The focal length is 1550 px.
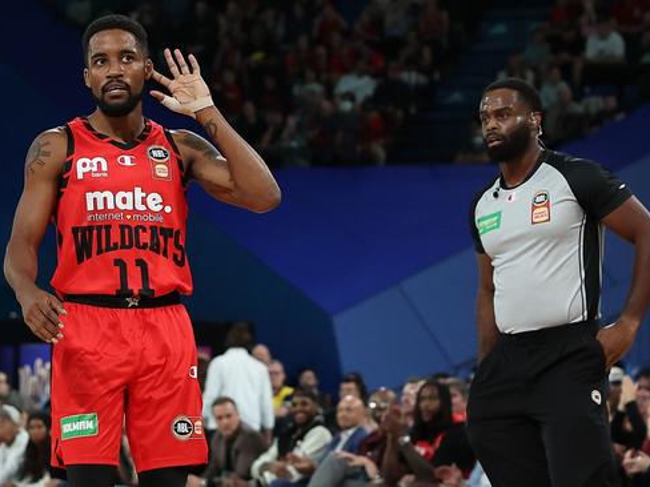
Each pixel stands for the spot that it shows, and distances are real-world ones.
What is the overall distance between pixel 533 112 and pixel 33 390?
12346 mm

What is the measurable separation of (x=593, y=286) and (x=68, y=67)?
14.8 meters

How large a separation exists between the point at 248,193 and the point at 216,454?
7.78 metres

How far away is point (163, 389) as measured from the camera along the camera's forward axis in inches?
209

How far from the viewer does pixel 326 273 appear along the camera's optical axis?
1768 cm

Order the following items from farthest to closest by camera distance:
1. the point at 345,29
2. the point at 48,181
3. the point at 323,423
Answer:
the point at 345,29, the point at 323,423, the point at 48,181

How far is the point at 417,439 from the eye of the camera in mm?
11131

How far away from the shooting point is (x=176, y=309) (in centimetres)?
544

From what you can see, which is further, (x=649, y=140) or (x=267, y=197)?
(x=649, y=140)

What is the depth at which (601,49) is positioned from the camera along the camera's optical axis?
18202 mm

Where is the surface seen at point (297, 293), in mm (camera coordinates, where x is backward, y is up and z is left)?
(-17622, -568, 310)

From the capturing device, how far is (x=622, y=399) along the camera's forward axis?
11330mm

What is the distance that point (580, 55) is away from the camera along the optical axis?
18.4 m

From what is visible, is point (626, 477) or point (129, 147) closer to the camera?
point (129, 147)

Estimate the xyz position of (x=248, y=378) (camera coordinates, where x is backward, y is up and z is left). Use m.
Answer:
(-13.90, -1.21, 0.69)

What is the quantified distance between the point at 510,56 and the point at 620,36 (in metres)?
1.45

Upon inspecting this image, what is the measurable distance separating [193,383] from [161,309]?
28 centimetres

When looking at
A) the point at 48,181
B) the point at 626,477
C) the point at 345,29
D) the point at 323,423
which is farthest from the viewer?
the point at 345,29

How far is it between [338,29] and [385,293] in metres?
4.59

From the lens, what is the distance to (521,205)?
583 cm

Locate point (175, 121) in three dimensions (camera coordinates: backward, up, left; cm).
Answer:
(-1796, 141, 174)

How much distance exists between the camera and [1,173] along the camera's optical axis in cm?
1999

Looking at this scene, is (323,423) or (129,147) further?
(323,423)
